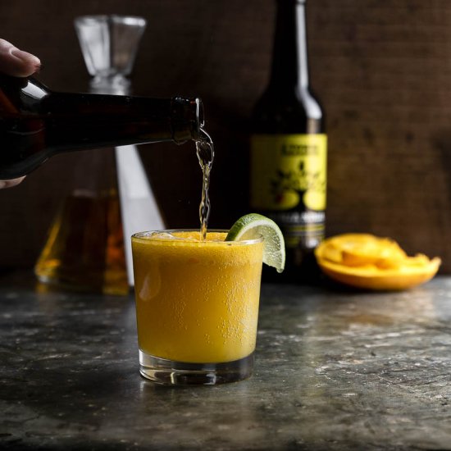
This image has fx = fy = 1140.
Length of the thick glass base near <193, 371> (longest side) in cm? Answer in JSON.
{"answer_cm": 7.0}

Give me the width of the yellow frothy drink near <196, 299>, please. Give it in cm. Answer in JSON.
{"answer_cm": 8.6}

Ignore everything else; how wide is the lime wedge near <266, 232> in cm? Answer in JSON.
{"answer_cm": 2.5}

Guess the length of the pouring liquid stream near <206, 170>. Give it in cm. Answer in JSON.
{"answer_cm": 7.3}

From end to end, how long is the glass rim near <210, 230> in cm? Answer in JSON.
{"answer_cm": 8.2}

